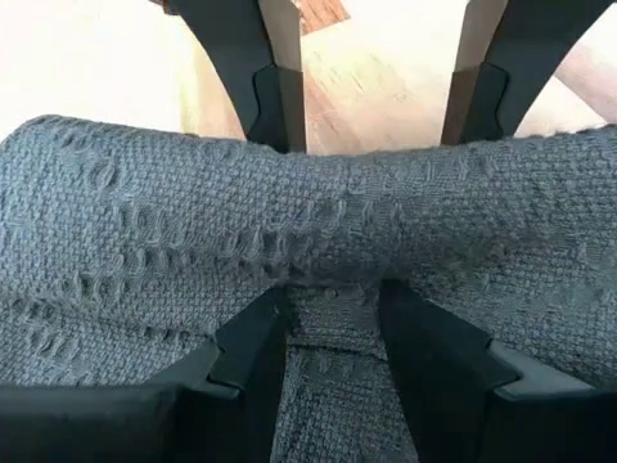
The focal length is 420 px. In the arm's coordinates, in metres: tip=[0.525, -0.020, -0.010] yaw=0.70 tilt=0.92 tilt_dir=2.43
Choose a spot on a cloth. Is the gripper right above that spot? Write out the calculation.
Cloth: at (127, 230)
Going straight down, the gripper lands at: (344, 321)
Error right in the picture ≈ -0.056 m
Error up in the picture ≈ 0.020 m
Picture right, in the arm's axes = (cos(yaw), sin(yaw)) = (cos(0.70), sin(0.70)) = (0.765, 0.644)
Picture up, in the arm's axes = (-sin(yaw), cos(yaw)) = (-0.644, 0.765)
Move = error right · picture right + error up · picture up = -0.056 · (0.765, 0.644) + 0.020 · (-0.644, 0.765) = (-0.056, -0.021) m
Target = tip + move = (0.525, -0.020) + (-0.056, -0.021) = (0.469, -0.041) m
Distance to move = √((-0.056)² + (-0.021)²) = 0.060 m
Lined up (within 0.02 m)? 0.060 ≥ 0.02, so no
